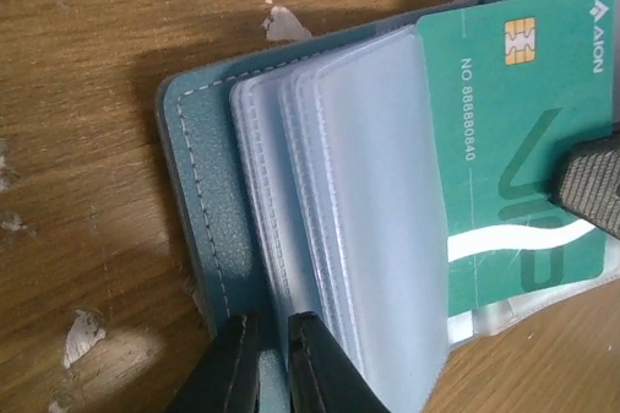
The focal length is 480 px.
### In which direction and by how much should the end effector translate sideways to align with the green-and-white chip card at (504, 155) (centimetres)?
About 6.1 centimetres to the right.

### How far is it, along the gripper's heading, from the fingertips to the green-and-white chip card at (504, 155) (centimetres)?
Estimated 4.5 centimetres.

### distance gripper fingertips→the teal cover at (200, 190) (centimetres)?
My estimate: 3.5 centimetres.

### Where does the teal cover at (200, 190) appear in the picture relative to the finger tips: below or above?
In the picture, the teal cover at (200, 190) is above the finger tips.

